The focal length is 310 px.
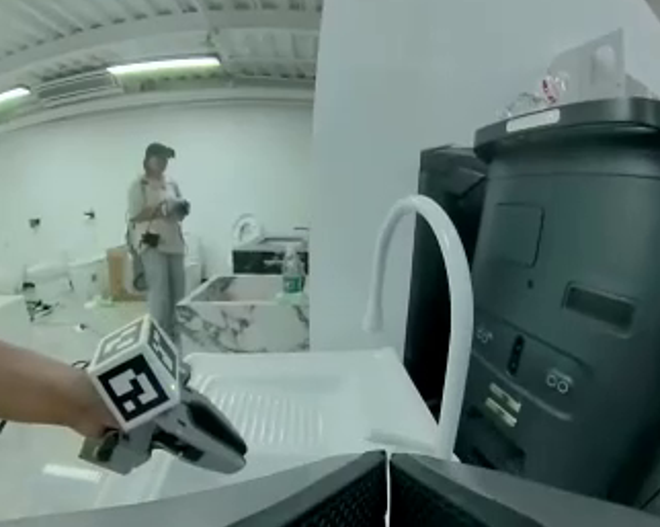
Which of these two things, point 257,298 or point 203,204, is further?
point 203,204

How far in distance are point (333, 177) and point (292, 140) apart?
354.4 cm

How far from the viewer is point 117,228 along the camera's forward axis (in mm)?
3873

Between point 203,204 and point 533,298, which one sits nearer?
point 533,298

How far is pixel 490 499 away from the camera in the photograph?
0.062 meters

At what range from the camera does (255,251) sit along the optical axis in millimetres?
1845

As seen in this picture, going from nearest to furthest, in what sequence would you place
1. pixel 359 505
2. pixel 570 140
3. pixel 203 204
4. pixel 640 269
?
pixel 359 505
pixel 640 269
pixel 570 140
pixel 203 204

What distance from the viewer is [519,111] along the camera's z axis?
0.522m

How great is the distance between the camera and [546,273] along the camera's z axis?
48.5cm

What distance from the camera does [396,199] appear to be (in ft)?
2.233

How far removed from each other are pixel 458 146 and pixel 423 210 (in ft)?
3.138

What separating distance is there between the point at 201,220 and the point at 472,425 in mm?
3989

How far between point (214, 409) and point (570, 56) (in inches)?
90.25

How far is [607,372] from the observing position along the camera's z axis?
35.0cm

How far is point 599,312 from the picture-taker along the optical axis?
14.77 inches

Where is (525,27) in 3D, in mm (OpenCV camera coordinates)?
(1082, -1459, 1400)

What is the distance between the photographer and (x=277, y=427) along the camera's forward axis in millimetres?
522

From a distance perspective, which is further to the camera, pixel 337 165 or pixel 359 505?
pixel 337 165

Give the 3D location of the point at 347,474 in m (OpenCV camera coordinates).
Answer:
(0.003, 0.067, 0.086)

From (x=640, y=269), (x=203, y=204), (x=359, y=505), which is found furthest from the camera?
(x=203, y=204)

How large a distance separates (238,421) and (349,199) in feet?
1.629

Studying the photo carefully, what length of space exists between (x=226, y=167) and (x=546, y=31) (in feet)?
11.769

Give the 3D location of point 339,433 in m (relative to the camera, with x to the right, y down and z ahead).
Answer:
(0.009, 0.310, 0.517)
